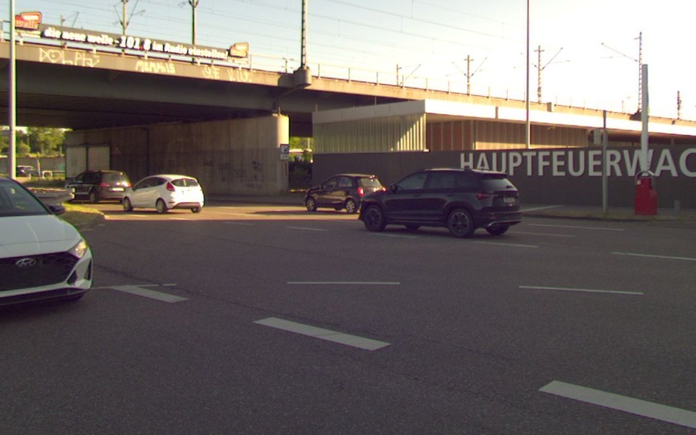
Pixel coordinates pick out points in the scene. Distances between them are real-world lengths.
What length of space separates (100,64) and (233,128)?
11.5 meters

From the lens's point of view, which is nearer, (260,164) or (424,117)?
(424,117)

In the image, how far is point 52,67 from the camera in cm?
3171

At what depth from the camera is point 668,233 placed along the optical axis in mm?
17193

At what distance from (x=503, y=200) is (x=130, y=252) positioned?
764cm

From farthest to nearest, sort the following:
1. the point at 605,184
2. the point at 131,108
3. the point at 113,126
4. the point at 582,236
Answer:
the point at 113,126, the point at 131,108, the point at 605,184, the point at 582,236

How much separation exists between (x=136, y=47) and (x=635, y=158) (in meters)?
23.5

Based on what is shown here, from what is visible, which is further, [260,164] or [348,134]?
[260,164]

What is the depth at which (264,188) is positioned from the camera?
39.8 m

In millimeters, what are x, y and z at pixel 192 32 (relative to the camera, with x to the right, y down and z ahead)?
(-10912, -12685, 45163)

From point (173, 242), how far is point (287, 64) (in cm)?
2551

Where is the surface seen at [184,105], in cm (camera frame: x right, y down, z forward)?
(-908, -609, 3611)

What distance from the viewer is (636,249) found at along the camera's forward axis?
12896 millimetres

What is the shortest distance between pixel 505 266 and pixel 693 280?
8.55ft

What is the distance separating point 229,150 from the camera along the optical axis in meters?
42.1

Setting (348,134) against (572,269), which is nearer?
(572,269)

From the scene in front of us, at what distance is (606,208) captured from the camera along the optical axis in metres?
22.2

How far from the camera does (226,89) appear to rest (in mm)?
37831

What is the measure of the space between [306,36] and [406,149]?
999cm

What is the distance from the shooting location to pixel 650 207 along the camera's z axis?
2088 centimetres

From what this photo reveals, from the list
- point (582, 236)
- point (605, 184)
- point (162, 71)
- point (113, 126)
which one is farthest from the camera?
point (113, 126)

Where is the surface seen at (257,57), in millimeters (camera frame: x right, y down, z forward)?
(-5134, -8862, 36708)

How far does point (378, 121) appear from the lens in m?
34.3
